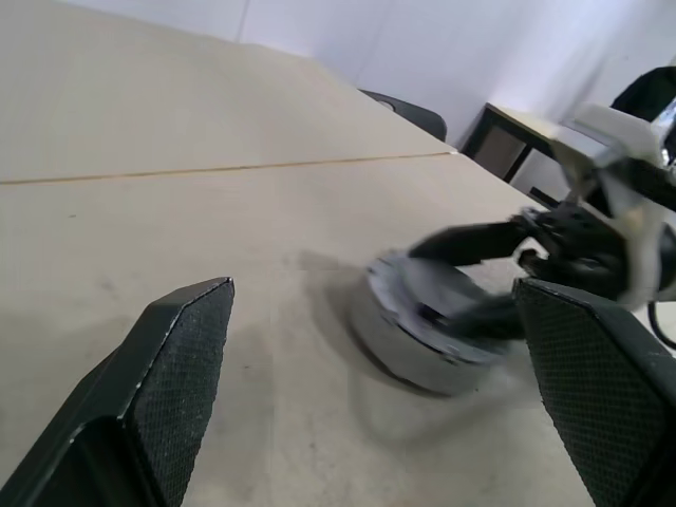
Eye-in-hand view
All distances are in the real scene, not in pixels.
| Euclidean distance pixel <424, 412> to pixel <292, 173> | 10 inches |
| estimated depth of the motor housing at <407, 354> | 8 inches |
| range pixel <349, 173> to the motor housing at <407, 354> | 10 inches |
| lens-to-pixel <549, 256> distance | 10 inches |
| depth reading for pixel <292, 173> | 15 inches |
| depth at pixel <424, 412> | 8 inches |
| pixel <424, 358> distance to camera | 8 inches |
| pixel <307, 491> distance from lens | 6 inches |
